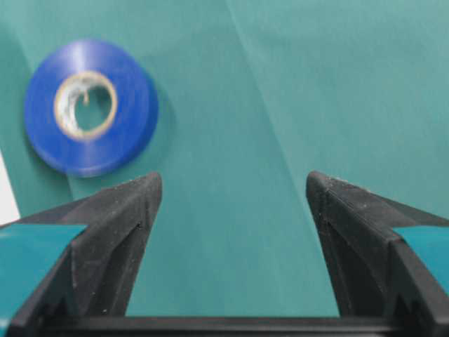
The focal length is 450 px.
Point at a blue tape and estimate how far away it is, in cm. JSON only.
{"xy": [95, 156], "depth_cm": 24.9}
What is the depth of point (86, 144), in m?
0.250
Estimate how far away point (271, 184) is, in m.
0.251
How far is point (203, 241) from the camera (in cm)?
25.3
